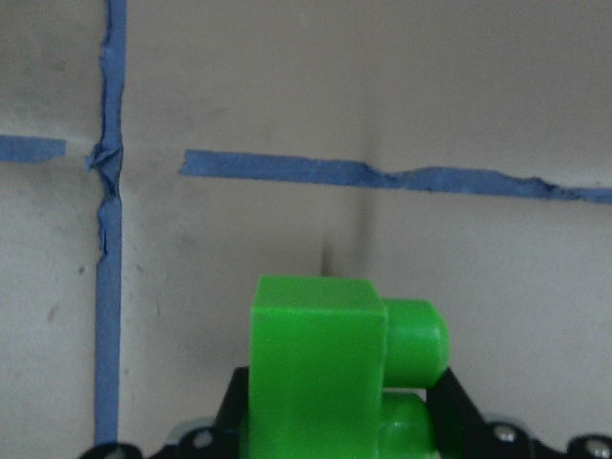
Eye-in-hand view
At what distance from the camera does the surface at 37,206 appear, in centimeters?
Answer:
About 17.9 cm.
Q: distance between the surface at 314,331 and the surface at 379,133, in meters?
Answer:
roughly 0.092 m
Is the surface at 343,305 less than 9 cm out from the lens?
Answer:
no
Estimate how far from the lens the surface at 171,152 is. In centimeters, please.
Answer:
About 17.9 cm.
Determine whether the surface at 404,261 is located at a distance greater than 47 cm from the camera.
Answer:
no
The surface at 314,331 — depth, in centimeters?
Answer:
The depth is 12.5 cm.
